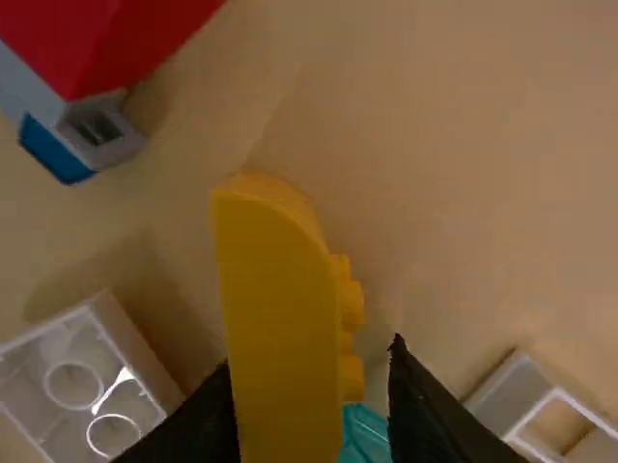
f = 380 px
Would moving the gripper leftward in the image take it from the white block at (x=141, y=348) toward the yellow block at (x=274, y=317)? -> No
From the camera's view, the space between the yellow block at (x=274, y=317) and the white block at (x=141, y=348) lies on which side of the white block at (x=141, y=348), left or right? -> Right
